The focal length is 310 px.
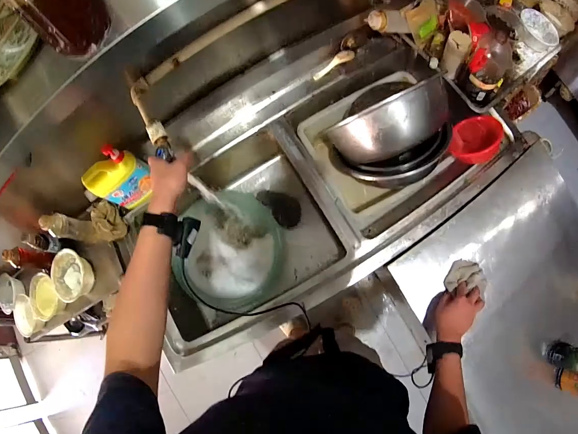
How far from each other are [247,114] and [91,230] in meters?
0.593

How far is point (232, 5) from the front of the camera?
1.832ft

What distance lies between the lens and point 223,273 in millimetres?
876

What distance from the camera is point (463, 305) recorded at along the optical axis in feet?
1.842

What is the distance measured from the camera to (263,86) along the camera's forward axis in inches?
31.15

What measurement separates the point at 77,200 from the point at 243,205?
546 mm

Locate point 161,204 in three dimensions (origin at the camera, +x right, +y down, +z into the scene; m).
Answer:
(-0.197, -0.017, 0.456)

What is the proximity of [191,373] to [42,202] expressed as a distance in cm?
106.8

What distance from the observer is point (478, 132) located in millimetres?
747

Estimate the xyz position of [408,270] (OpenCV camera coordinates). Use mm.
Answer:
(279, 130, 686)

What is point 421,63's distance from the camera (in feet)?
3.106

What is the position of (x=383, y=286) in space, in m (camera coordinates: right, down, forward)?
(0.419, 0.312, 1.323)

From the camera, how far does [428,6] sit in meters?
0.652

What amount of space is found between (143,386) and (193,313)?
610 mm

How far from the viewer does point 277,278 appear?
84.6cm

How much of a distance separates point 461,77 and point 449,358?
70.5cm

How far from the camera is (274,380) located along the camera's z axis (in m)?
0.635

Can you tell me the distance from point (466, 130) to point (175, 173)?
76.0 centimetres
